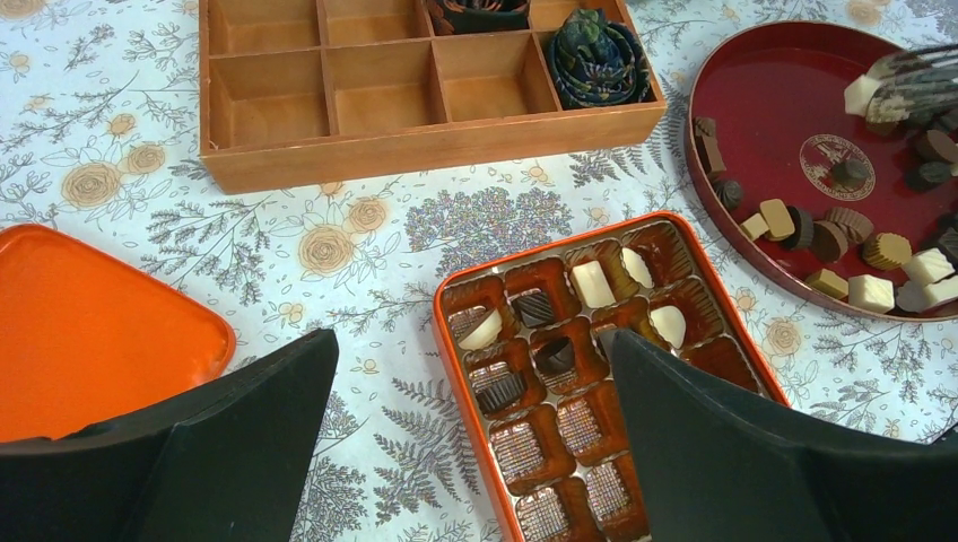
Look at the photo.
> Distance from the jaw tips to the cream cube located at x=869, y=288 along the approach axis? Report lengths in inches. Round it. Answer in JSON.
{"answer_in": 6}
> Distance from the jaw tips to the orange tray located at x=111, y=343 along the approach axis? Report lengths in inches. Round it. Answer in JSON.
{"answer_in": 3}
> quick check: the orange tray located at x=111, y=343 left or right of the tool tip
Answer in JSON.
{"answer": "left"}
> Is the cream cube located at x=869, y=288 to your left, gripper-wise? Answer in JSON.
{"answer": false}
